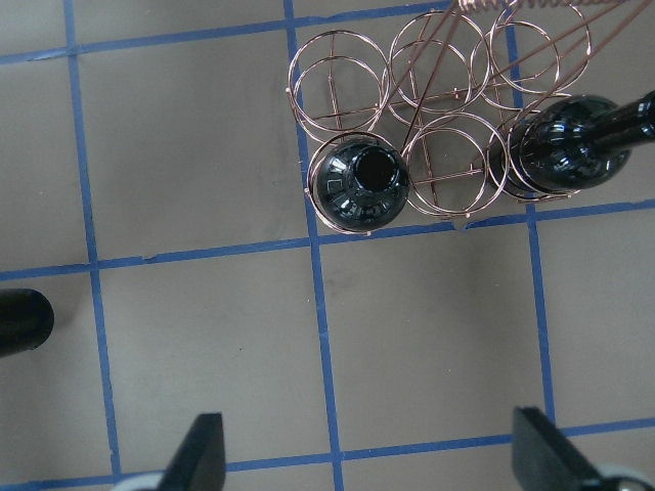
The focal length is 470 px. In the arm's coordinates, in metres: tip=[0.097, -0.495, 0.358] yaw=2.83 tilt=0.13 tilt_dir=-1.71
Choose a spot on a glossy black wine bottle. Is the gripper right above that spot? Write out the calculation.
Glossy black wine bottle: pixel (574, 145)
Where the gripper would land: (350, 311)
Error right in the image ≈ 0.161 m
Error up in the image ≈ 0.135 m
Image right, in the arm's axes = (cos(yaw), sin(yaw)) = (cos(2.83), sin(2.83)) = (-0.952, 0.307)
Image up, in the arm's axes = (-sin(yaw), cos(yaw)) = (-0.307, -0.952)
Move = error right · image right + error up · image up = 0.161 · (-0.952, 0.307) + 0.135 · (-0.307, -0.952) = (-0.195, -0.079) m
Target = tip + move = (0.097, -0.495) + (-0.195, -0.079) = (-0.098, -0.574) m
Length of the move = √((-0.195)² + (-0.079)²) = 0.210 m
Lined up (within 0.02 m)? 0.210 ≥ 0.02, so no
